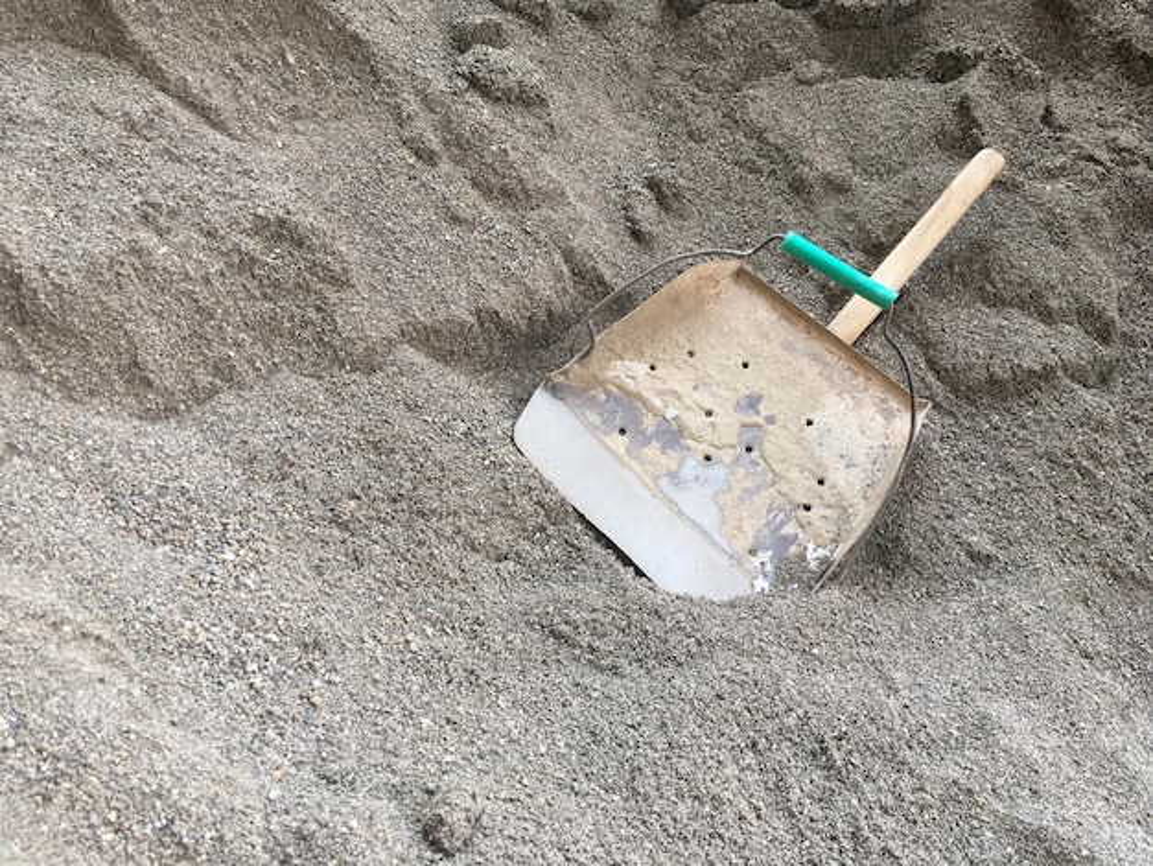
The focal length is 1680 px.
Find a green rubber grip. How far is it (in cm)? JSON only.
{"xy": [838, 271], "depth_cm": 139.4}
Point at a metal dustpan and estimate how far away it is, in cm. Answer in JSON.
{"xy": [739, 417], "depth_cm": 144.7}
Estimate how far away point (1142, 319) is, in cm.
152.2
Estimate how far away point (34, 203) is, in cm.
126.8
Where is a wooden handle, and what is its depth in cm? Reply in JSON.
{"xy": [921, 240], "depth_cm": 147.0}
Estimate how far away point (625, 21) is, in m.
1.611
